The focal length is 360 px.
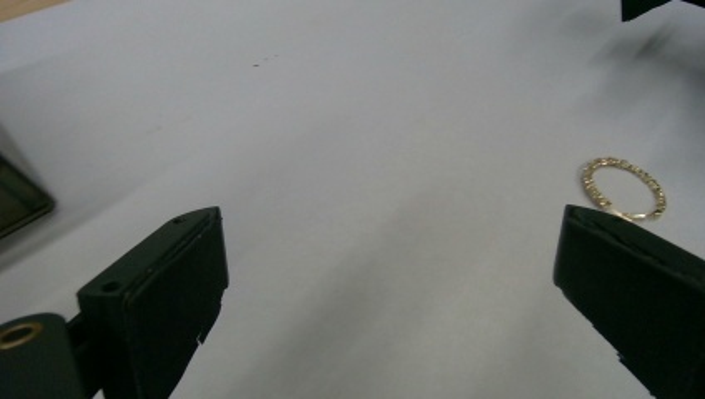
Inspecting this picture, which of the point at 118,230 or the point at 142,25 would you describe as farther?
the point at 142,25

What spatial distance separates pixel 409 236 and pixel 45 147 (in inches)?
8.26

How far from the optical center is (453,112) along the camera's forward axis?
234 millimetres

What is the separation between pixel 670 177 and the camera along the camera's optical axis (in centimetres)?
21.1

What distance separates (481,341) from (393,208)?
0.245 ft

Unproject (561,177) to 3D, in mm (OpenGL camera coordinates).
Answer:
(120, 13, -207)

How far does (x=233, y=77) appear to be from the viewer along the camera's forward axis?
0.24m

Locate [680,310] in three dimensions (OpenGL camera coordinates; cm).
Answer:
(5.6, -1.9, -6.2)

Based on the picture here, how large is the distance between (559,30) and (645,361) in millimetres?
306

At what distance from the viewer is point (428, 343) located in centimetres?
15.2

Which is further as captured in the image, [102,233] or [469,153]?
[469,153]

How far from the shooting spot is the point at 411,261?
0.568 ft

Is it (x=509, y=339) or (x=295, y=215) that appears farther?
(x=295, y=215)

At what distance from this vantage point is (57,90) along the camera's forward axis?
23.0 cm

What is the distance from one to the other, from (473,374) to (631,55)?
0.28m

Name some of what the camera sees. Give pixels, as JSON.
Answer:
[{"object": "bracelet", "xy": [624, 188]}]

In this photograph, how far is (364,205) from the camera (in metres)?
0.19

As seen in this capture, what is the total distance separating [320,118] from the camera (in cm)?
22.6
